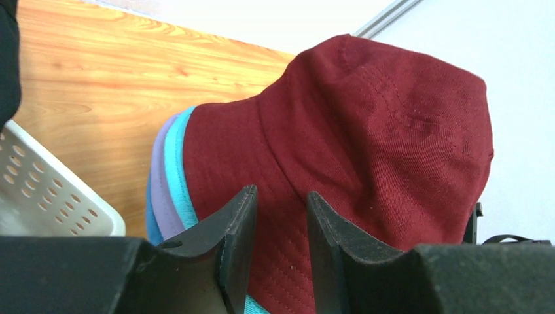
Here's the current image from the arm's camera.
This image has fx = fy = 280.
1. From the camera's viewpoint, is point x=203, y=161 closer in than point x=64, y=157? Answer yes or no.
yes
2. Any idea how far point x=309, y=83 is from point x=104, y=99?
0.256 meters
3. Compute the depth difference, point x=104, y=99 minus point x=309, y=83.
0.143 meters
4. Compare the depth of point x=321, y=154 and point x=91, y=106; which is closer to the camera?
point x=321, y=154
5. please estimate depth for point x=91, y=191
0.190 meters
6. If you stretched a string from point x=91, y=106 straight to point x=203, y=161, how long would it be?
0.213 meters
